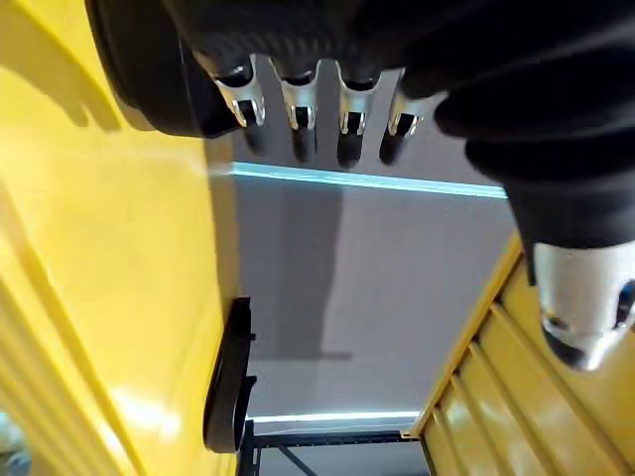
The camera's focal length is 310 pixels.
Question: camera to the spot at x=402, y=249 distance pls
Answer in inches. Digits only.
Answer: 36.8

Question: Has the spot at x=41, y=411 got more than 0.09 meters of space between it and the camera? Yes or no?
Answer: yes

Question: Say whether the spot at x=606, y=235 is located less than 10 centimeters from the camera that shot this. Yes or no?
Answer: yes

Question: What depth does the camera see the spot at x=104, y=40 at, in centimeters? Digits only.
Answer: 16.9

